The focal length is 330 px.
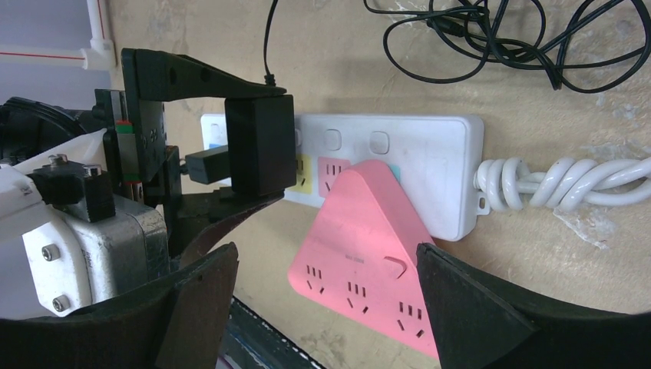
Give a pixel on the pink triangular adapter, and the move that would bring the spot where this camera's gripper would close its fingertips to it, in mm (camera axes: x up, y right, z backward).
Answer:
(361, 231), offset (-2, 21, -71)

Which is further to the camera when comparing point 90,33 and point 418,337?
point 90,33

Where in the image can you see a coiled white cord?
(560, 181)

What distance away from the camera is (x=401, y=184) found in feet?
0.737

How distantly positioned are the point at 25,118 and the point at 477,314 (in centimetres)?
22.0

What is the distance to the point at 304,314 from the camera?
37.8 centimetres

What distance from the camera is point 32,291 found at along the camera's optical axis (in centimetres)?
65.3

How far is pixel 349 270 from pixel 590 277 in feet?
0.474

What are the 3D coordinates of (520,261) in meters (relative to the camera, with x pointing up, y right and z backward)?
(-0.047, 0.123, -0.214)

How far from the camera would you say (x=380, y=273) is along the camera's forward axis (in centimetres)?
21.7

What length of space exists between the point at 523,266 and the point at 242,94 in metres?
0.211

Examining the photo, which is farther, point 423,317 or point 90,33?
point 90,33

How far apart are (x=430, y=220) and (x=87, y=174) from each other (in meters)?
0.181

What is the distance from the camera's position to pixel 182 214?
0.225 m

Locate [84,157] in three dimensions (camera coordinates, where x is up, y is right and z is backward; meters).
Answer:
(0.013, -0.099, -0.132)

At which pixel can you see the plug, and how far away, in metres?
(262, 141), 0.236 metres

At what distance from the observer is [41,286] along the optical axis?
4.59 inches

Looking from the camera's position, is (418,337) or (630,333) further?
(418,337)

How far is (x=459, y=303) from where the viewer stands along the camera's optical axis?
3.85 inches

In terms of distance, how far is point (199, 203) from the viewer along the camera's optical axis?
0.241m

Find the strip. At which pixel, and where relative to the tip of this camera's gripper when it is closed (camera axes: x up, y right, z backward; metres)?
(430, 154), offset (0.048, 0.063, -0.059)
